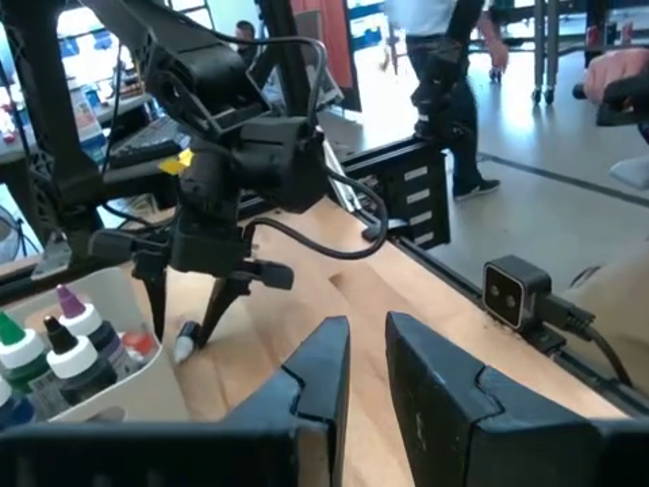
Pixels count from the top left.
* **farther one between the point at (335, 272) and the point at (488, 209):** the point at (488, 209)
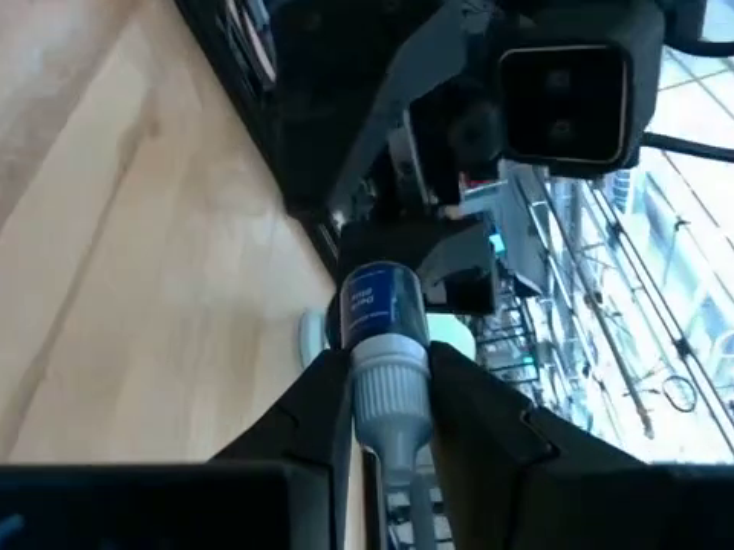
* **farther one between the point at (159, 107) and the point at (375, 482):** the point at (375, 482)
